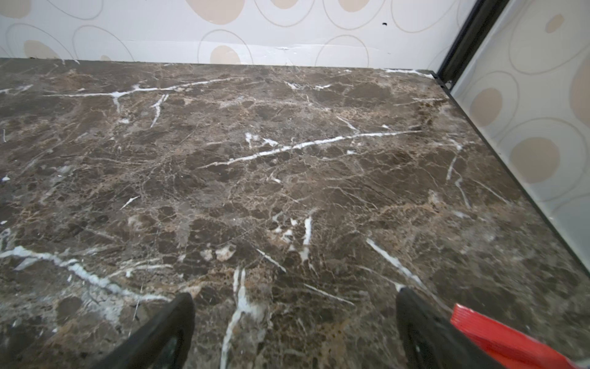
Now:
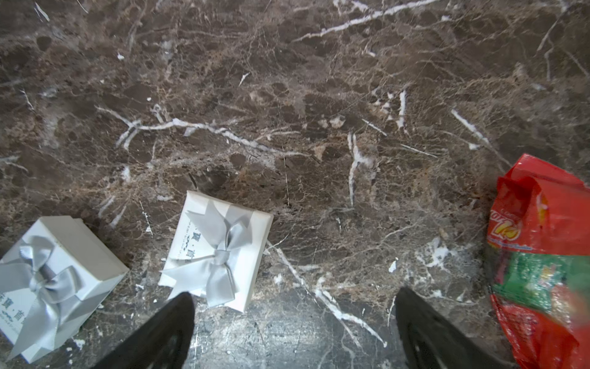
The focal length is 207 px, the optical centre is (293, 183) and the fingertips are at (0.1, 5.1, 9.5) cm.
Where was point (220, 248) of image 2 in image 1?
out of view
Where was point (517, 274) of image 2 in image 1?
out of view
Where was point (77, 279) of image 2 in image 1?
out of view
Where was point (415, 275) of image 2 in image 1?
out of view
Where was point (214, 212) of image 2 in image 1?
out of view
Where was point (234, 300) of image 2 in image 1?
out of view
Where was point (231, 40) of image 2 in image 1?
[134, 166]
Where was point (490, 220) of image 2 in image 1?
out of view
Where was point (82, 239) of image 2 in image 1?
out of view
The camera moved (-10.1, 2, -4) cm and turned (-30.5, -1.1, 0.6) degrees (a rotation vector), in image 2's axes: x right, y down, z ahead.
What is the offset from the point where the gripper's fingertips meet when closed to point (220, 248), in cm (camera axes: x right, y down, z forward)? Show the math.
Same point in image 1: out of view, so can't triangulate
Depth by eye ≈ 16.3 cm
Right of the camera ≈ -5.8 cm
Down from the camera ≈ 4.8 cm
From the fingertips = (right, down, depth) - fingertips = (-5.8, 4.8, 16.3) - (0.1, 5.1, 9.5) = (-5.9, -0.3, 6.8) cm
Between the fingers? no
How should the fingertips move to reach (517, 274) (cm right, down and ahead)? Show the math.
Same point in image 1: out of view, so can't triangulate
Depth by eye ≈ 17.0 cm
Right of the camera ≈ 18.5 cm
Down from the camera ≈ 7.0 cm
From the fingertips = (right, down, depth) - fingertips = (18.5, 7.0, 17.0) - (0.1, 5.1, 9.5) = (18.4, 1.9, 7.5) cm
Between the fingers? no
